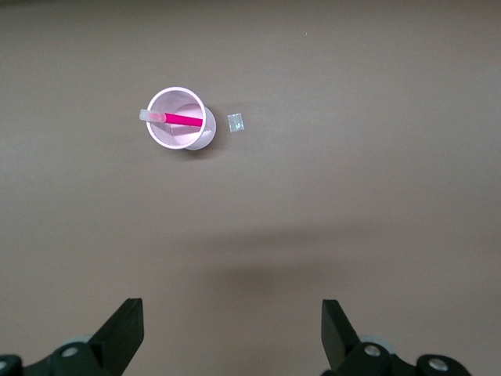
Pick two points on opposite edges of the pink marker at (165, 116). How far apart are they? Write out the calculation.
Real span ≈ 9.5 cm
Opposite edges: (139, 114), (202, 121)
Span in pixels = √((202 − 139)² + (121 − 114)²) = 63 px
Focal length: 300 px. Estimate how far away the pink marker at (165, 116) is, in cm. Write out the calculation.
Distance from the camera = focal length × real span ÷ span in pixels = 300 × 9.5 ÷ 63 = 45.2 cm
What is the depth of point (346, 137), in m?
0.523
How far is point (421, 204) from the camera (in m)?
0.530
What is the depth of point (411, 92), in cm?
50.9
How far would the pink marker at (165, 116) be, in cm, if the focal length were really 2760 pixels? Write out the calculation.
Distance from the camera = focal length × real span ÷ span in pixels = 2760 × 9.5 ÷ 63 = 416.2 cm
